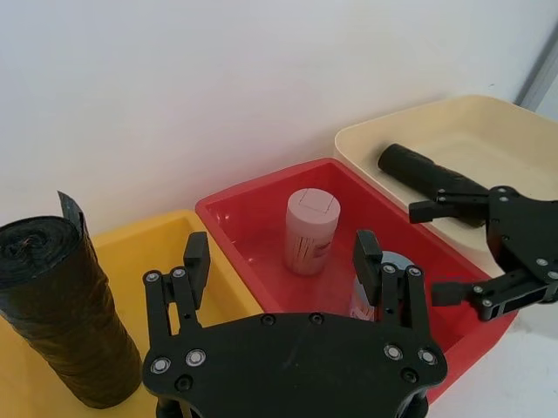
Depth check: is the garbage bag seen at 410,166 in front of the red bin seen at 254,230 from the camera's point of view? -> no
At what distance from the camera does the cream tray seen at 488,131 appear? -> Measured from the camera, the cream tray seen at 488,131 is 616 mm away.
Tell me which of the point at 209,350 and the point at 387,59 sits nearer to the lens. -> Of the point at 209,350 and the point at 387,59, nearest the camera position is the point at 209,350.
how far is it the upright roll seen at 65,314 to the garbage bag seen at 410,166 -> The distance separating the upright roll seen at 65,314 and the garbage bag seen at 410,166 is roughly 454 mm.
